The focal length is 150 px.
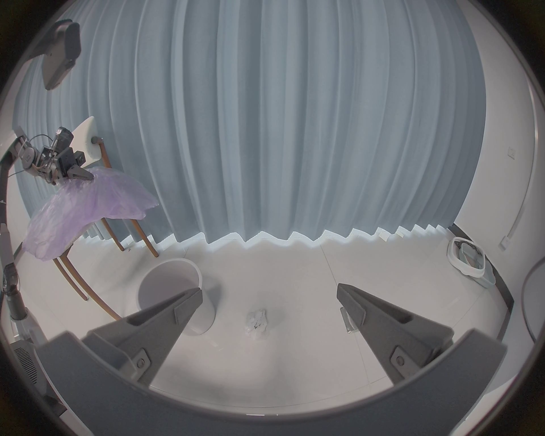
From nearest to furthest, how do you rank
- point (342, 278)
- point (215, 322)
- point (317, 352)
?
point (317, 352) < point (215, 322) < point (342, 278)

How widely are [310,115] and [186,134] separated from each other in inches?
18.93

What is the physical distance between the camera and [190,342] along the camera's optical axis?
0.383m

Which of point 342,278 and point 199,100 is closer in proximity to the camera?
point 199,100

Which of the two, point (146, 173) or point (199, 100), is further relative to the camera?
point (146, 173)

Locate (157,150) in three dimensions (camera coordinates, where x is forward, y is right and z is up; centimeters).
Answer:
(50.1, -49.9, 29.5)

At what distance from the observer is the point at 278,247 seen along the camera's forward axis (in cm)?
75.3

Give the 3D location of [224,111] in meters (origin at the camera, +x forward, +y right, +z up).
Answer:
(0.491, -0.189, 0.427)

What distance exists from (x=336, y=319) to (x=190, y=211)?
0.855m

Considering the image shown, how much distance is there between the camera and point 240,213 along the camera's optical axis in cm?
71.6

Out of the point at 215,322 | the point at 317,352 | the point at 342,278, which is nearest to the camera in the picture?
the point at 317,352

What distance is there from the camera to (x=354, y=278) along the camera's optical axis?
574 mm

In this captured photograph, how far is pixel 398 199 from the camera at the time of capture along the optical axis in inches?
25.95

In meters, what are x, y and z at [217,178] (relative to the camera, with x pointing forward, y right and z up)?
(0.655, -0.254, 0.188)

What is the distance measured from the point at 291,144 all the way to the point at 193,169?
1.336 feet

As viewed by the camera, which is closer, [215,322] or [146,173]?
[215,322]

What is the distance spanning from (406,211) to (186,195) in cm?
124.1

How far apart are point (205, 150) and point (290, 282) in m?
0.663

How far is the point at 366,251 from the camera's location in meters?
0.688

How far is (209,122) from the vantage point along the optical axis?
0.503 meters

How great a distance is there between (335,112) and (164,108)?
684mm

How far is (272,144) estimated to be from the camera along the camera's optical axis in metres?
0.567

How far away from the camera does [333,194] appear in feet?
2.212
